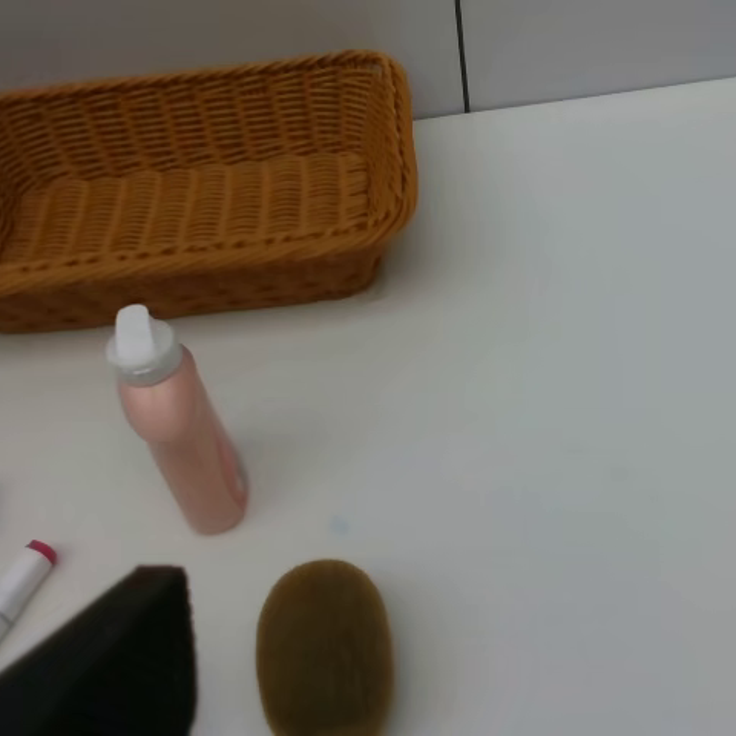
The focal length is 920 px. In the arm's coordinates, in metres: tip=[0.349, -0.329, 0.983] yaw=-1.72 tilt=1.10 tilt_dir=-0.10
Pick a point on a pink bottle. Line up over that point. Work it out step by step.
Pink bottle: at (181, 428)
Going straight down, the gripper lands: below the picture
Gap right in the picture ≈ -0.138 m
Gap up in the picture ≈ 0.179 m
Picture right, in the arm's axes = (cos(yaw), sin(yaw)) = (cos(-1.72), sin(-1.72)) = (-0.149, -0.989)
Picture up, in the arm's axes = (-sin(yaw), cos(yaw)) = (0.989, -0.149)
Move = gap right × picture right + gap up × picture up = -0.138 × (-0.149, -0.989) + 0.179 × (0.989, -0.149) = (0.198, 0.110) m
Goal = tip + move = (0.349, -0.329) + (0.198, 0.110) = (0.547, -0.219) m
Distance to move = √(0.198² + 0.110²) = 0.227 m
Lined up before moving (within 0.02 m)? 0.227 ≥ 0.02, so no
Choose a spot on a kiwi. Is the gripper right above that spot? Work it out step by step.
Kiwi: at (322, 644)
Going straight down, the gripper lands: below the picture
Gap right in the picture ≈ -0.082 m
Gap up in the picture ≈ 0.103 m
Picture right, in the arm's axes = (cos(yaw), sin(yaw)) = (cos(-1.72), sin(-1.72)) = (-0.149, -0.989)
Picture up, in the arm's axes = (-sin(yaw), cos(yaw)) = (0.989, -0.149)
Move = gap right × picture right + gap up × picture up = -0.082 × (-0.149, -0.989) + 0.103 × (0.989, -0.149) = (0.114, 0.066) m
Goal = tip + move = (0.349, -0.329) + (0.114, 0.066) = (0.463, -0.263) m
Distance to move = √(0.114² + 0.066²) = 0.132 m
Lined up (within 0.02 m)? 0.132 ≥ 0.02, so no
